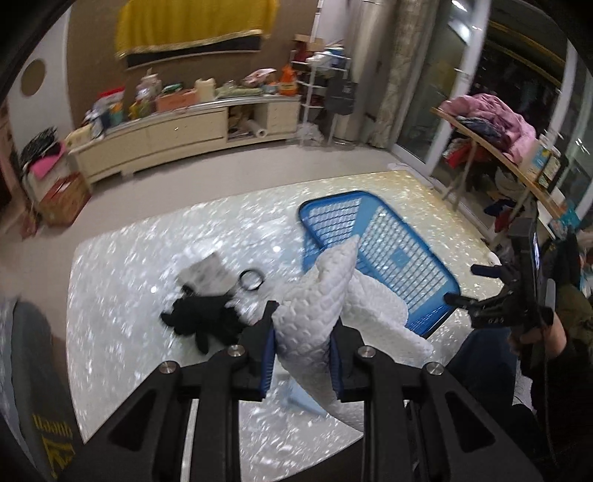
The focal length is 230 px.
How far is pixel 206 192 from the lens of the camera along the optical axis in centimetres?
123.2

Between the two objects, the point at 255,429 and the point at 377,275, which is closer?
the point at 255,429

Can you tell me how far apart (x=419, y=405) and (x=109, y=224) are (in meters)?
1.47

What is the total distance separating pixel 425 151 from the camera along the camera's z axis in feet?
5.96

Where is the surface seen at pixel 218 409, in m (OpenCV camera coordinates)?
(-0.023, 0.045, 0.048)

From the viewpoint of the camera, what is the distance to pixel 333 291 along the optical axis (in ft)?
0.30

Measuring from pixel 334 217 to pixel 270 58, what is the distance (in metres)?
1.80

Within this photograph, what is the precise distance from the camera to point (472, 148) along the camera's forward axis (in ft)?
2.35

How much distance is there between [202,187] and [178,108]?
0.59 meters

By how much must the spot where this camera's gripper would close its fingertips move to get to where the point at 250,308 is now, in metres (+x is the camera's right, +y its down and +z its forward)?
(-0.084, 0.068, 0.243)

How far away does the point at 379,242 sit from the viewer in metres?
0.43

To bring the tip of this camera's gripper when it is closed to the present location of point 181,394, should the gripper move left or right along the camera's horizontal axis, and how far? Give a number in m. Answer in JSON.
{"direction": "left", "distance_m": 0.041}

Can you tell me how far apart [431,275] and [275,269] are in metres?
0.28

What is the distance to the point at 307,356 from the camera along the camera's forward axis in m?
0.09

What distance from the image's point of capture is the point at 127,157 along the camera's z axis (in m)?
1.12

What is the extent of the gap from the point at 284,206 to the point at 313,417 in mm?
460

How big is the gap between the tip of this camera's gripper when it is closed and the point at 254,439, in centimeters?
26.7

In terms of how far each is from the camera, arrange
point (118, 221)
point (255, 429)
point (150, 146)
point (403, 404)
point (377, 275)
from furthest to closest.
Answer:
point (150, 146) → point (118, 221) → point (377, 275) → point (255, 429) → point (403, 404)

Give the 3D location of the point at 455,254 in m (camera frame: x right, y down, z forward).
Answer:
(0.446, 0.020, 0.542)

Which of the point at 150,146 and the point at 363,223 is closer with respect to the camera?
the point at 363,223

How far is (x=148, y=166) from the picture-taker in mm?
1271

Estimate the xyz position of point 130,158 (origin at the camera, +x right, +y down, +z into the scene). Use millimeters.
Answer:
(-1154, -611, 1136)

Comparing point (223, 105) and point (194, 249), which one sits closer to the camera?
point (194, 249)

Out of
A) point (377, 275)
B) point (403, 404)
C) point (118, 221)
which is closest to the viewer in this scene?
point (403, 404)

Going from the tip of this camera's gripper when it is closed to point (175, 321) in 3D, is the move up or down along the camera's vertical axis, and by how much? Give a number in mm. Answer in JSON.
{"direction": "down", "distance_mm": 68}

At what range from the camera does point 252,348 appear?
0.262ft

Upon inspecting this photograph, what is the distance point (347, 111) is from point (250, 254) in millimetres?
1714
